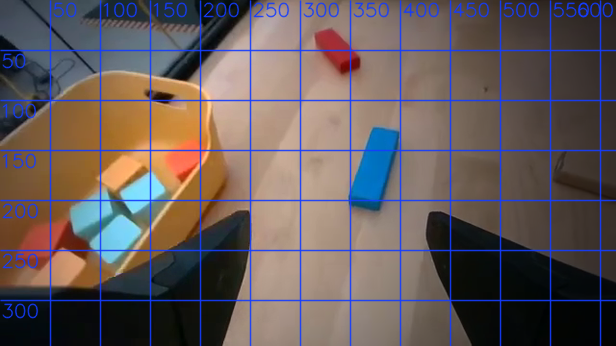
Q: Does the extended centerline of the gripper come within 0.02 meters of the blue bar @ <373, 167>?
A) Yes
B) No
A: B
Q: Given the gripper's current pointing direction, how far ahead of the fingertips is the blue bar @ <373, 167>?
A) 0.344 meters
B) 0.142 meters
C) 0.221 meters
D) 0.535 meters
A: B
